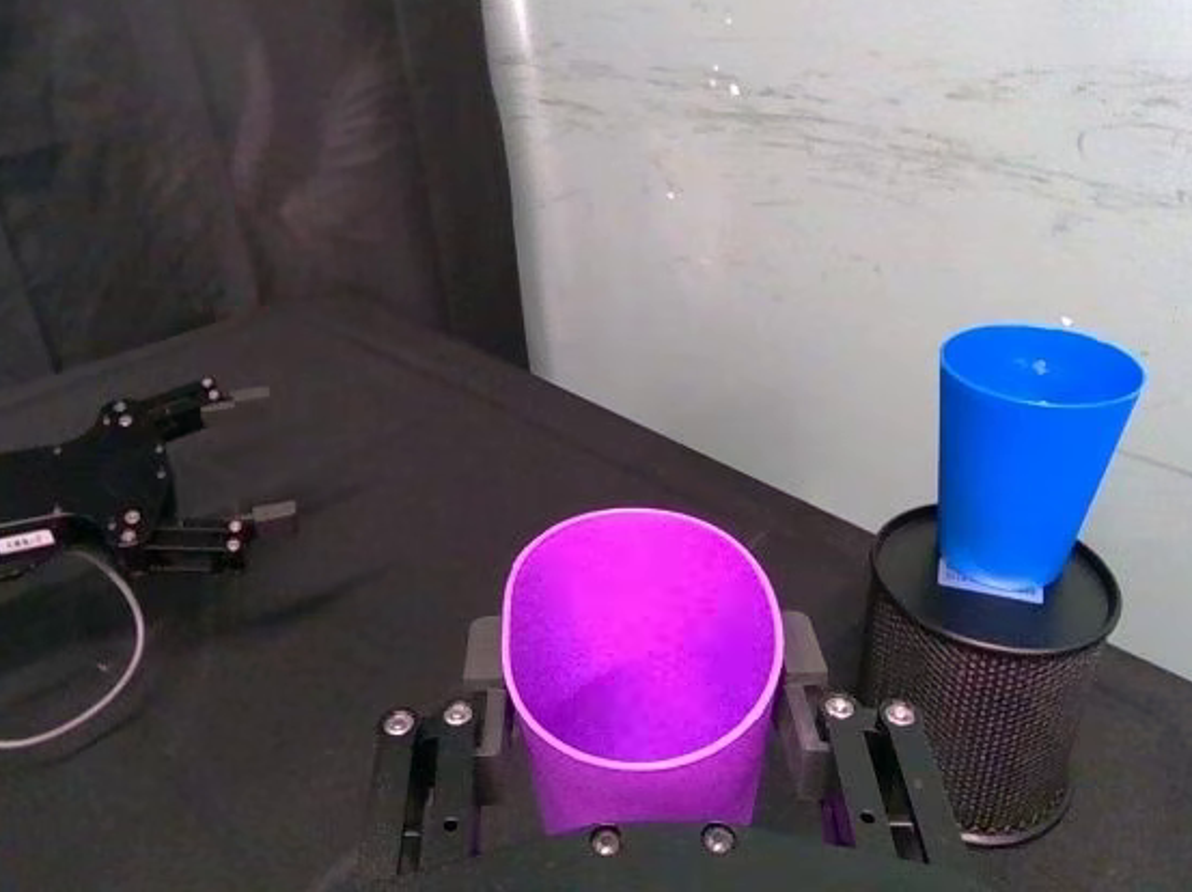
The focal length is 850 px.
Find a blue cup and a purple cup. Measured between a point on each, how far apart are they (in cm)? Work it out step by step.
Blue cup: at (999, 492), depth ≈ 28.4 cm
Purple cup: at (645, 643), depth ≈ 17.2 cm
Difference in the image plane ≈ 12.9 cm
Depth difference = 28.4 − 17.2 = 11.2 cm
Straight-line distance = √(difference in the image plane² + depth difference²) = √(12.9² + 11.2²) = 17.1 cm
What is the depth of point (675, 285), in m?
0.936
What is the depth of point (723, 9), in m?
0.759
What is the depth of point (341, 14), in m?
0.811
